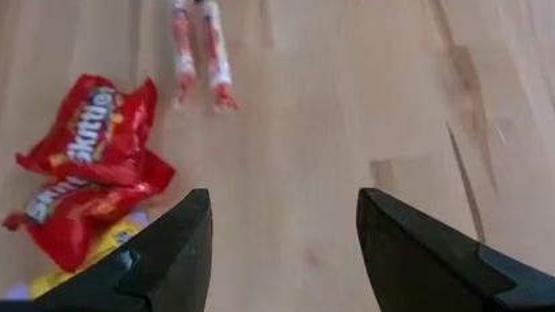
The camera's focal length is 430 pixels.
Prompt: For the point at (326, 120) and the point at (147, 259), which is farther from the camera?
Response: point at (326, 120)

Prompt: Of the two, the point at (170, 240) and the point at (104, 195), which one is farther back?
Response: point at (104, 195)

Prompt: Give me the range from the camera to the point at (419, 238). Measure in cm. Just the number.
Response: 8.2

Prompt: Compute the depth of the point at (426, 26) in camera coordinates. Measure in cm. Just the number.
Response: 25.9

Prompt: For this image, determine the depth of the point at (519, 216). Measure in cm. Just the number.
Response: 21.3

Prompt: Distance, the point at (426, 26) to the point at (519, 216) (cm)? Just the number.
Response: 11.8

